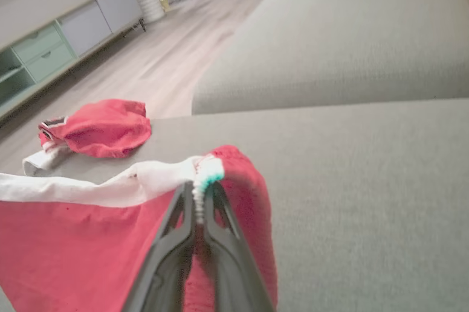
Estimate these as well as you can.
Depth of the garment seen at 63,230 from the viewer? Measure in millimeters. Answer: 229 millimeters
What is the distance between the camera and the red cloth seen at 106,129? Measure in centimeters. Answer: 48.4 centimeters
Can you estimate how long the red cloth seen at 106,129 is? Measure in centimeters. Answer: 18.0 centimeters
